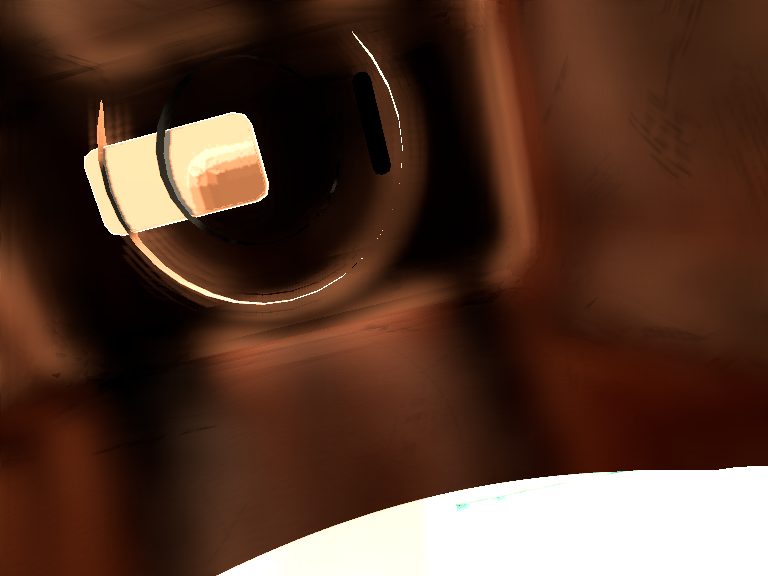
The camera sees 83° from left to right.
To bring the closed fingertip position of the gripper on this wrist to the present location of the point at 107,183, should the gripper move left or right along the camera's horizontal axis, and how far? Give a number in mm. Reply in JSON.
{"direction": "left", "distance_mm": 27}

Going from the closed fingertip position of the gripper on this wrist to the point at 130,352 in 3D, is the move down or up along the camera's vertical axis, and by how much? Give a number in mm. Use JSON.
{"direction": "down", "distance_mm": 24}

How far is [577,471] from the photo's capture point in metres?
0.017

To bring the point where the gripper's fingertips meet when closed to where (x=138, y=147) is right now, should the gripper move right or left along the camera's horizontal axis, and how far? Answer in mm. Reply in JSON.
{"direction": "left", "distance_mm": 22}

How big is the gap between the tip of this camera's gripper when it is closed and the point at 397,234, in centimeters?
9.8

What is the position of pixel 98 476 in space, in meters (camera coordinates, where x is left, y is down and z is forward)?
(0.020, 0.013, 0.030)

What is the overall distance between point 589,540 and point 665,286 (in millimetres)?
40

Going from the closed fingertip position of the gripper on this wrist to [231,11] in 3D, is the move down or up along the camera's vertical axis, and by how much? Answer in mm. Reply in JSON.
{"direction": "up", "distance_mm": 17}

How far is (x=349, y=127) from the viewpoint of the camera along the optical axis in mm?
59

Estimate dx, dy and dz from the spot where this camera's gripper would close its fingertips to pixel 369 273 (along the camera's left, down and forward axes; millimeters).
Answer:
(-9, 12, -96)

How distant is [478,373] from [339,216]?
0.036 meters

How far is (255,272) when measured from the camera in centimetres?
6.3

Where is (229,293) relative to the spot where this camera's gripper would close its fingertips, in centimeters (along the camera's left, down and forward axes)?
(1.1, 1.5, -9.5)

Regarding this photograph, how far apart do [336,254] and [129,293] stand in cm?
3.1

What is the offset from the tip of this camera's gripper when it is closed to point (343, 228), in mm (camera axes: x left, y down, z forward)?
(-5, 6, -97)

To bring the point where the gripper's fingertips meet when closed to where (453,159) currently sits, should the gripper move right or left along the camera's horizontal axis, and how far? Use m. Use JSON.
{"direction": "right", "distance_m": 0.020}

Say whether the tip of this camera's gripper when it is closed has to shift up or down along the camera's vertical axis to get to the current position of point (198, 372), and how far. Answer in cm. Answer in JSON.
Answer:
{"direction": "down", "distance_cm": 2.5}

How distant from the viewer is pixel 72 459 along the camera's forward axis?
35mm

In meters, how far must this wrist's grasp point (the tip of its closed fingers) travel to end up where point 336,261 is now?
0.097

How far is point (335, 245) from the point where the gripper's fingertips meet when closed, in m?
0.097
